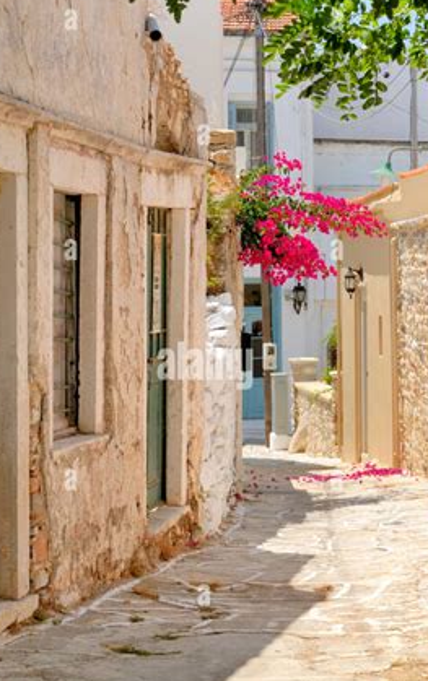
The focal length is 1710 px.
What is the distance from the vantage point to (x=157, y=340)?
1217cm

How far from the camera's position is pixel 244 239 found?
57.3 ft

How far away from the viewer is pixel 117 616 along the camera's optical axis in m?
9.20

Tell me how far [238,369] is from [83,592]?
237 inches

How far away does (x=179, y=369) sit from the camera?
12406 millimetres

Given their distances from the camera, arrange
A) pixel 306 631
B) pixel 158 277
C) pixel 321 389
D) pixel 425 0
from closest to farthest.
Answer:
pixel 425 0 < pixel 306 631 < pixel 158 277 < pixel 321 389

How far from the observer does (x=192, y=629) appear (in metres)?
8.97

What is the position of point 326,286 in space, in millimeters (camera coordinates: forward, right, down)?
(35019, 2288, -1092)

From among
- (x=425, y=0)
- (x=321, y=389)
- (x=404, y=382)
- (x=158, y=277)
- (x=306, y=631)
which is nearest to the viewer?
(x=425, y=0)

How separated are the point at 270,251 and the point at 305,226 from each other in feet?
1.83

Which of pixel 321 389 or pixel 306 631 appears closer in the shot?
pixel 306 631

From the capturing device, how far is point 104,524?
10.1 metres

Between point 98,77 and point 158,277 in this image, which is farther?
point 158,277

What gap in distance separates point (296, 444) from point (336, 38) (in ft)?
65.8

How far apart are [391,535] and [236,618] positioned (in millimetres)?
3648

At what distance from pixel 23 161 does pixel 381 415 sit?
40.9 feet

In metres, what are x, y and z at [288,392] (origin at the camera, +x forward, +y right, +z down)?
(27.45, 1.20, 0.83)

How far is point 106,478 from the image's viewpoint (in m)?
10.2

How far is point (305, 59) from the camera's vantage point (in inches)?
264

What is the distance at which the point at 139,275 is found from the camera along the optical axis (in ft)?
36.0

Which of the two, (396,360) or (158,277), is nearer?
(158,277)

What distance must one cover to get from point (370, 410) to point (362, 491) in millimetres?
4123

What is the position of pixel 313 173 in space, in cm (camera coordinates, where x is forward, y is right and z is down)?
(3454, 199, -336)
